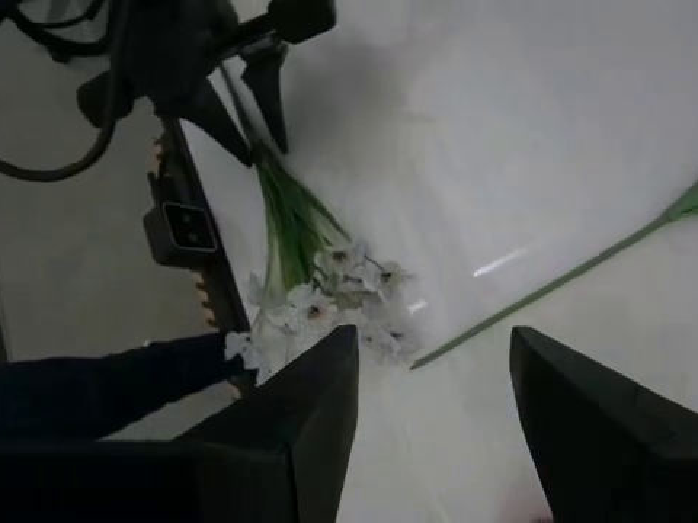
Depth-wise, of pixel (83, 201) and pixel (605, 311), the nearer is pixel (605, 311).
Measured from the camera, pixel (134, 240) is one hundred sixty-seven centimetres away.
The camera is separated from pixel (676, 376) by twenty-four centimetres.
